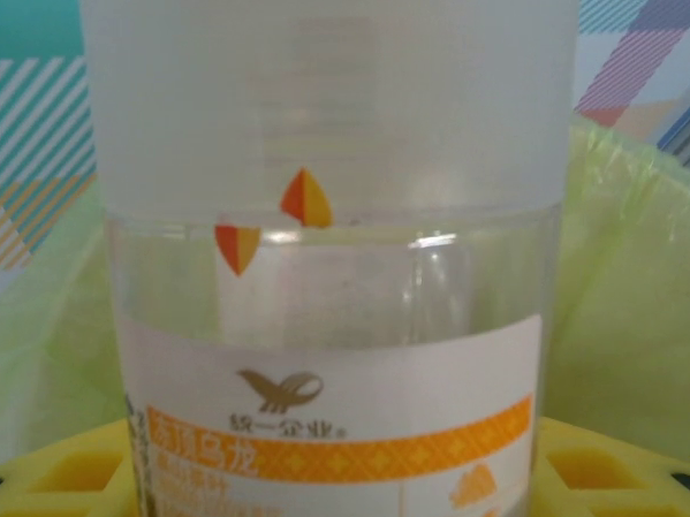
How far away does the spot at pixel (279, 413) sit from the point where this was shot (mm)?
about 45 millimetres
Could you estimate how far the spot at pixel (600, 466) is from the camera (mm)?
about 65 millimetres
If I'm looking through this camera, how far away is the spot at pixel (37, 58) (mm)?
about 244 millimetres
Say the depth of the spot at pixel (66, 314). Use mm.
about 114 millimetres
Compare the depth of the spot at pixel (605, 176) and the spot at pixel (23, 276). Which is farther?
the spot at pixel (605, 176)
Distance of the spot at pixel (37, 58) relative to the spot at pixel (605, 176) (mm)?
about 303 millimetres
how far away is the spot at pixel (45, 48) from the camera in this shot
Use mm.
about 241 millimetres
